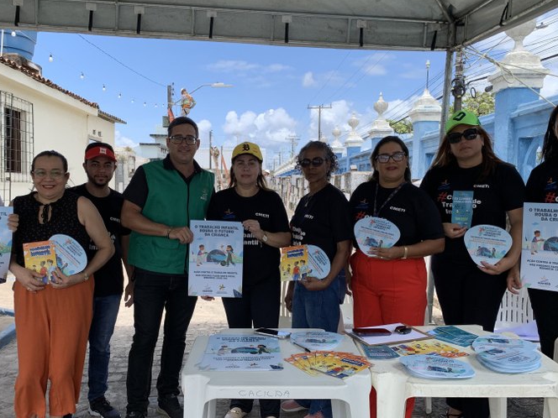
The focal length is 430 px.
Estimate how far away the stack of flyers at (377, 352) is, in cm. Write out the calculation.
Edges: (362, 351), (397, 353)
True size ≈ 15.2 cm
Apparent size = √((397 - 362)² + (353 - 351)²) = 35 px
Distance = focal length × true size / apparent size = 430 × 15.2 / 35 = 186.7 cm
